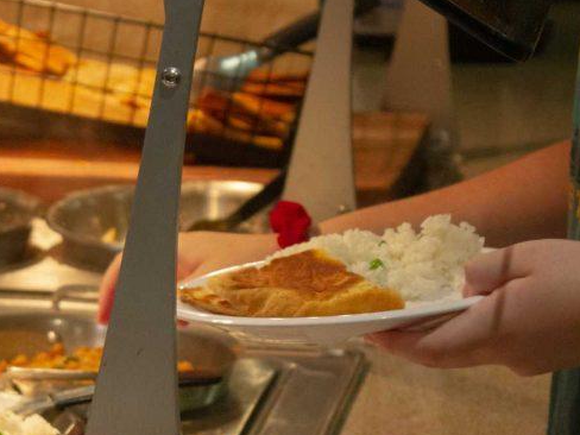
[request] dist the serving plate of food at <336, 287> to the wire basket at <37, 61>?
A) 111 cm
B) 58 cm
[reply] A
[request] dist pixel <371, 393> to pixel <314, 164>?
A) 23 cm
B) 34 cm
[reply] B
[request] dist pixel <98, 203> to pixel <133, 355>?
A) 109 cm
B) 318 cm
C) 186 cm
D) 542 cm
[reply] A
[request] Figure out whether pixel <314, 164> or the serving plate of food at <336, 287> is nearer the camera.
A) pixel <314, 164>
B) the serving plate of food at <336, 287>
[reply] B
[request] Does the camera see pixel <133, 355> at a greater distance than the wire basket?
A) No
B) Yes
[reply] A
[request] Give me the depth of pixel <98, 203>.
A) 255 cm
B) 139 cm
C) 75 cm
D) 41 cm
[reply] A
